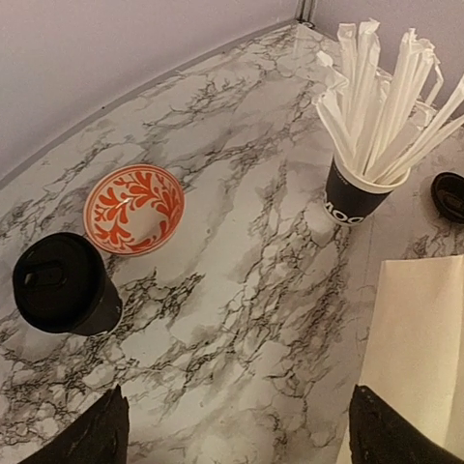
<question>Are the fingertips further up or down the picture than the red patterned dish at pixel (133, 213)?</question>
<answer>Down</answer>
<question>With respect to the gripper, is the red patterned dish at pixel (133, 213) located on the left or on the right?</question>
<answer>Left</answer>
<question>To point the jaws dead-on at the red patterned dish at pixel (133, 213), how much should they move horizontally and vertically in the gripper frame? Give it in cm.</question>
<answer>Left by 12.5 centimetres and down by 4.5 centimetres</answer>
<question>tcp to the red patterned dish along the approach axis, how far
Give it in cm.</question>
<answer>30.0 centimetres</answer>
